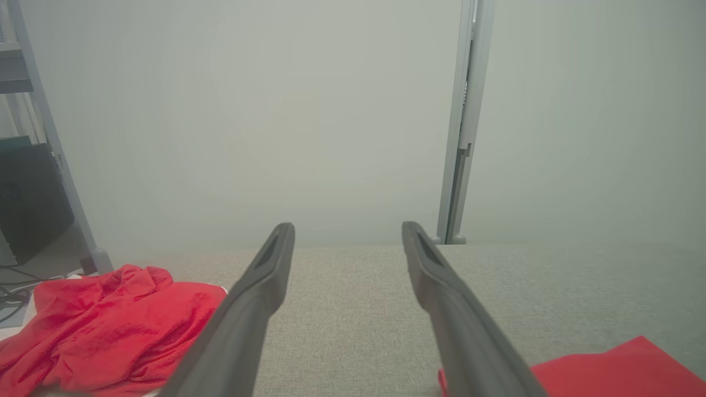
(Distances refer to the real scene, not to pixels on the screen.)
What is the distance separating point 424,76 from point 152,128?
628 millimetres

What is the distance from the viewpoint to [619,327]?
274 millimetres

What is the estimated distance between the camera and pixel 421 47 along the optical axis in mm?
584

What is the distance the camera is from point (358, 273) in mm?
367

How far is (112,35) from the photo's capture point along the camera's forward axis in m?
0.524

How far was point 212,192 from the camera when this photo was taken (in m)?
0.657

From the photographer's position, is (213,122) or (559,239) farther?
(559,239)

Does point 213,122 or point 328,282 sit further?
point 213,122

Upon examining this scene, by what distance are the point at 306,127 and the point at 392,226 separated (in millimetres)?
332

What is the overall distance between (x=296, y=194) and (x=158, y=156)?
13.00 inches

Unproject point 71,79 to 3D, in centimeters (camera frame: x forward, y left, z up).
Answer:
(54.3, 61.1, 28.3)

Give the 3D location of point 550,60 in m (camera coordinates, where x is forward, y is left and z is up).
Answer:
(0.609, -0.459, 0.349)

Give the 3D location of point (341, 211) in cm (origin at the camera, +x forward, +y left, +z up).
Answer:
(69.9, 3.1, -0.3)

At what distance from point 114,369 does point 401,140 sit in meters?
0.618

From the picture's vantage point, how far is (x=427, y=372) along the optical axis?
0.227 meters

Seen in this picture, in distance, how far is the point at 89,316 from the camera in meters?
0.234

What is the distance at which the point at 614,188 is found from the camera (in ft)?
2.397

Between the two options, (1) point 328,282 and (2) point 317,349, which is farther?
(1) point 328,282

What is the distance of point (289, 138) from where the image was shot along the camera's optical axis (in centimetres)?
62.9

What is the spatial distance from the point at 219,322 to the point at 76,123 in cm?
81.7

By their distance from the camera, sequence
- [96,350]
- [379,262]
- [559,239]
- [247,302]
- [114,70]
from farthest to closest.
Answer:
[559,239] → [114,70] → [379,262] → [96,350] → [247,302]

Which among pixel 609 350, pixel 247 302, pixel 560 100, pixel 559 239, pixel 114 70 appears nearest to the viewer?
pixel 247 302

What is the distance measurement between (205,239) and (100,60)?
0.450 meters
